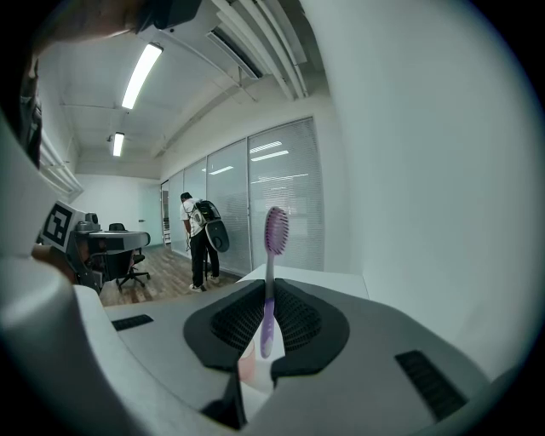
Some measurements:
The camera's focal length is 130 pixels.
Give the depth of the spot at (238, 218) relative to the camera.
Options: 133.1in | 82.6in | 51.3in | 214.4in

82.6in

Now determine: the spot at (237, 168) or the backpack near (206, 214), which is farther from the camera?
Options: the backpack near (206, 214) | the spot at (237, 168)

the spot at (237, 168)

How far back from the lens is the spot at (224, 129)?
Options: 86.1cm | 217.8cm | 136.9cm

217.8cm

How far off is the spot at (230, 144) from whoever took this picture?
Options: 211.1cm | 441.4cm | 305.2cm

211.1cm

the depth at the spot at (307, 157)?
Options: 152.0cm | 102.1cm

152.0cm

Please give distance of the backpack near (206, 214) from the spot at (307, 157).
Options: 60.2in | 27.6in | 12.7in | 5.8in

60.2in

